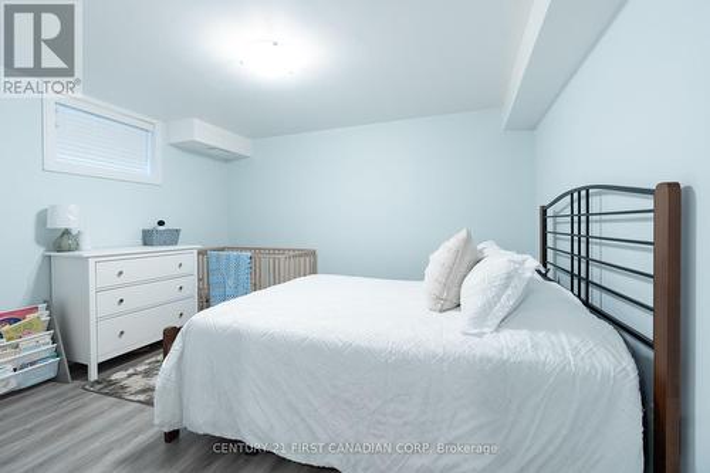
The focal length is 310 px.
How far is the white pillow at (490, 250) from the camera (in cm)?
186.8
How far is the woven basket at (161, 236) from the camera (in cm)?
319.3
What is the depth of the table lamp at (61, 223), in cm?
239.9
